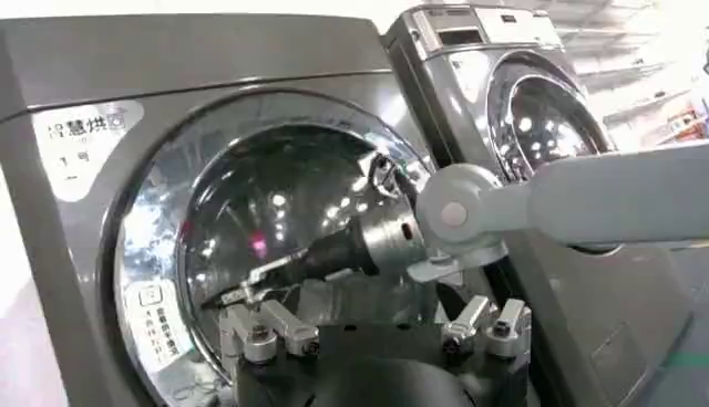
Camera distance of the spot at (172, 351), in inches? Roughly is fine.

From the viewpoint of this photo, the spot at (172, 351) is 17 in away.

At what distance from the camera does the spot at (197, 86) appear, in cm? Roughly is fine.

In camera coordinates, the spot at (197, 86) has a depth of 55 cm.

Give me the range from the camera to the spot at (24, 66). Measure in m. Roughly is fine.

The camera is separated from the spot at (24, 66) by 0.47 m.

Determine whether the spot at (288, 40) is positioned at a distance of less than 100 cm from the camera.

yes

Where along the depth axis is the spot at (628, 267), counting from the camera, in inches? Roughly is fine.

The spot at (628, 267) has a depth from the camera of 39 in.

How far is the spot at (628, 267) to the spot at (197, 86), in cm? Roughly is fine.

Straight-line distance, the spot at (628, 267) to the spot at (197, 86): 113 cm.

